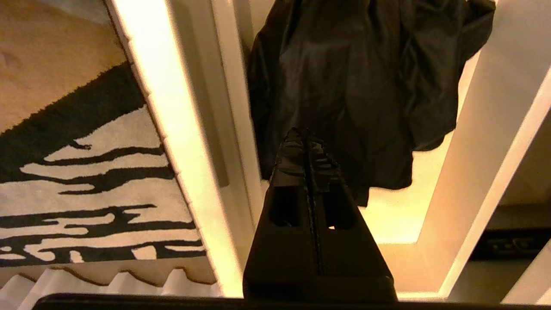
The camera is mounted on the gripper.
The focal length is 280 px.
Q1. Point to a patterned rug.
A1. (85,172)

